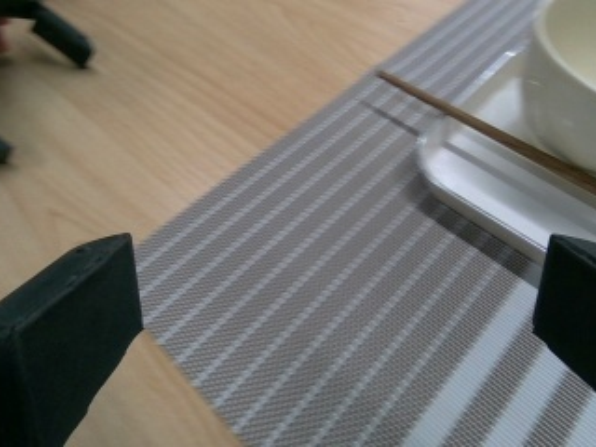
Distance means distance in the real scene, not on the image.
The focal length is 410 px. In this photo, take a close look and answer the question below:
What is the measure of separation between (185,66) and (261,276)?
0.181 meters

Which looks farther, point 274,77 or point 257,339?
point 274,77

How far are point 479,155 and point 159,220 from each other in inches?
7.26

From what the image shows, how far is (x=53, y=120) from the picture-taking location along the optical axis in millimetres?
266

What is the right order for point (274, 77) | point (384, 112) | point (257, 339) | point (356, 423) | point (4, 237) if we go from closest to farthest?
point (356, 423)
point (257, 339)
point (4, 237)
point (384, 112)
point (274, 77)

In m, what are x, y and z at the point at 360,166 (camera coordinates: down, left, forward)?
(-0.033, -0.036, 0.234)

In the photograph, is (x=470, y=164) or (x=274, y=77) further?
(x=274, y=77)

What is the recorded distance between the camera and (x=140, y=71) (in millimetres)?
292

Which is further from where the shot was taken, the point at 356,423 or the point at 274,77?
the point at 274,77

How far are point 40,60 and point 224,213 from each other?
21.2 centimetres

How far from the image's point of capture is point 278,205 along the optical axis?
0.723 ft

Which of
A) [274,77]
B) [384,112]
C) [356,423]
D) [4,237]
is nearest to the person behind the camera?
[356,423]

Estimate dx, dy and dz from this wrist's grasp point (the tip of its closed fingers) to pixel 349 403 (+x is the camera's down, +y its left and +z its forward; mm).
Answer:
(67, -12, 52)

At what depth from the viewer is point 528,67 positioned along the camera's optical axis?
202mm

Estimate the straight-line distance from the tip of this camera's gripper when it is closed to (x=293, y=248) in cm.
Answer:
9.4

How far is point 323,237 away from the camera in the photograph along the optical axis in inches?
8.21

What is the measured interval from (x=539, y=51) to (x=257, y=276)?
171 millimetres

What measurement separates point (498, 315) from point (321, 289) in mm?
81

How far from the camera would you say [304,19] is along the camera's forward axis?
322 mm

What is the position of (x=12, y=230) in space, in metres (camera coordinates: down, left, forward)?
(0.003, 0.154, 0.218)

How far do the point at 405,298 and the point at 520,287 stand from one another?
0.055 meters

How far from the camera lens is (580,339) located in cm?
7.7

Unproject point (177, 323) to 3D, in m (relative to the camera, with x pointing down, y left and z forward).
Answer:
(0.046, 0.055, 0.185)

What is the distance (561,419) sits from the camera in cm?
15.9

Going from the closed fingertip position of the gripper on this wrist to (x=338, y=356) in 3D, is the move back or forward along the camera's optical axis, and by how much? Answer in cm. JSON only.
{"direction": "forward", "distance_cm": 6.3}

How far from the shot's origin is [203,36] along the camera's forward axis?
1.031ft

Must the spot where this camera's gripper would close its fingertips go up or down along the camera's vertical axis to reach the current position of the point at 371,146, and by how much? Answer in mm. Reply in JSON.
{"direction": "up", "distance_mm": 53}
